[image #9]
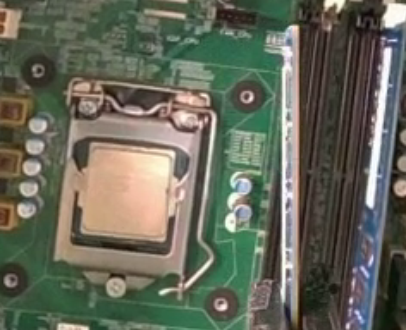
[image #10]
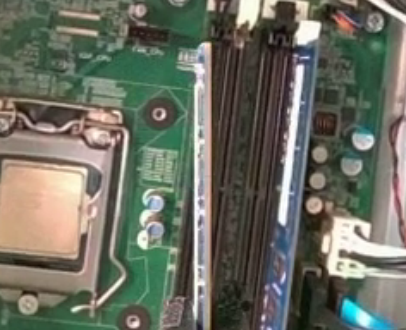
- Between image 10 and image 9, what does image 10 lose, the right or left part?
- Left
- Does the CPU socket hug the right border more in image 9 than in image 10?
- Yes
